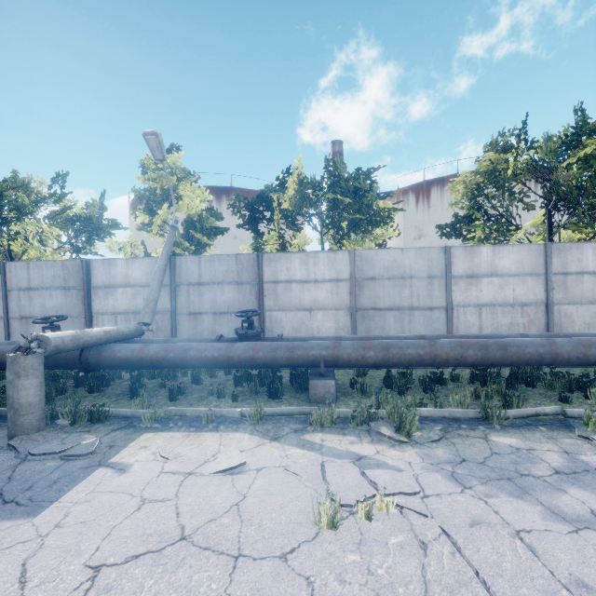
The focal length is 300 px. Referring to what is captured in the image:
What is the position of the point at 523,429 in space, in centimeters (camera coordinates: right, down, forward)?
(375, 219, 495)

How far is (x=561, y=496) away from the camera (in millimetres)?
3307

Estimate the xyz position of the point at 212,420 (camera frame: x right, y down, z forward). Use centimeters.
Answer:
(-157, 226, 551)

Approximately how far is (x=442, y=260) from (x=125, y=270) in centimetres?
1019

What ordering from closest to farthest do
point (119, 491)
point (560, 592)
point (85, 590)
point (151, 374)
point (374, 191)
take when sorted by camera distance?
point (560, 592) → point (85, 590) → point (119, 491) → point (151, 374) → point (374, 191)

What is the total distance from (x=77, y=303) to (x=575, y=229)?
17.6 meters

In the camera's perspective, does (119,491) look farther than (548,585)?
Yes

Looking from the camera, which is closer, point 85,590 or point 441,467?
point 85,590

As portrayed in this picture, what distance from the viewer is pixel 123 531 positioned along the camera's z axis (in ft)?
9.72

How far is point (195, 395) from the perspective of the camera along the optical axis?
282 inches

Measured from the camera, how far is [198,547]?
9.02ft

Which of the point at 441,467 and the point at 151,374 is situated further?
the point at 151,374

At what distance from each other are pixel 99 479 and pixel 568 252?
1233 centimetres

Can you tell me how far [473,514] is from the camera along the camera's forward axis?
3.07 metres

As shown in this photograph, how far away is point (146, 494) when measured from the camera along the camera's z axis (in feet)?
11.6

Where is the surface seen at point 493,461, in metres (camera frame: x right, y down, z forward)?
(2.64, 2.21, 4.04)

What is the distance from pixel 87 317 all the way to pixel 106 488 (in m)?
7.88

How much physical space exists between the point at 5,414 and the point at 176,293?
487cm

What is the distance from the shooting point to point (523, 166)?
40.6 feet

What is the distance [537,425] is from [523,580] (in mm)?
3651

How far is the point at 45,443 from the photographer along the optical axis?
486 centimetres

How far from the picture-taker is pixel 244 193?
251 feet

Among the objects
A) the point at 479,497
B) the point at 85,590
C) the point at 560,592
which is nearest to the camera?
the point at 560,592
